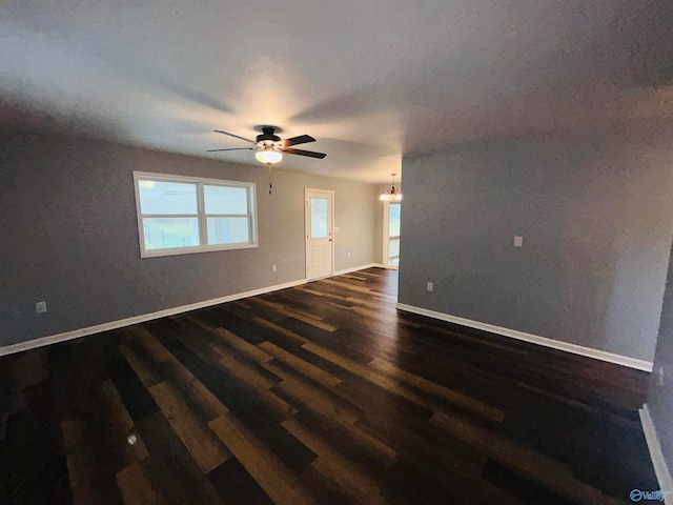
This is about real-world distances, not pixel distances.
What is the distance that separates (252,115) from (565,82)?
2424 mm

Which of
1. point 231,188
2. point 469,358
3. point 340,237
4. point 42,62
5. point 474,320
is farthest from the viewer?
point 340,237

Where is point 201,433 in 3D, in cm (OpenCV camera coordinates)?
(-94, 126, 198)

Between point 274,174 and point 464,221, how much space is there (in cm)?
356

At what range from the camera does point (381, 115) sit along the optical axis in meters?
2.58

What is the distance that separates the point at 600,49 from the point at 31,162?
5109 mm

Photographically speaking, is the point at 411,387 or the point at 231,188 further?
the point at 231,188

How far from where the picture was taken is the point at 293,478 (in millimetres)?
1650

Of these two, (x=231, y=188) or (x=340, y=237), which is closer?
(x=231, y=188)

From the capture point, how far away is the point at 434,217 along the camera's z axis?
13.7ft

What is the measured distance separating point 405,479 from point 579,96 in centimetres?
290

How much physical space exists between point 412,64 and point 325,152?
7.91 ft

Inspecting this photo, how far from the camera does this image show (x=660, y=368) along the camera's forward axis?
1.94 meters

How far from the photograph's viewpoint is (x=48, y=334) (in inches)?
133

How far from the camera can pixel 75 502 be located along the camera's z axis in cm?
150

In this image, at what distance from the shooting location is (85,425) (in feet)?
6.73

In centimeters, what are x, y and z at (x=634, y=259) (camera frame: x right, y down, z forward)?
(299, 7, 286)

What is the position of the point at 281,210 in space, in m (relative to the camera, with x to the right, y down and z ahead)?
(-1.12, -0.84, 5.74)

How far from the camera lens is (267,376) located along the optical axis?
8.80ft

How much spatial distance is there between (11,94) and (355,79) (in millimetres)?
2599

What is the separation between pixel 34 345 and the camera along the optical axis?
3.28 metres

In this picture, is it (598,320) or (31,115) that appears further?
(598,320)

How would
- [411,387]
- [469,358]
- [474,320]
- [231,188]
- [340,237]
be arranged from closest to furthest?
[411,387]
[469,358]
[474,320]
[231,188]
[340,237]
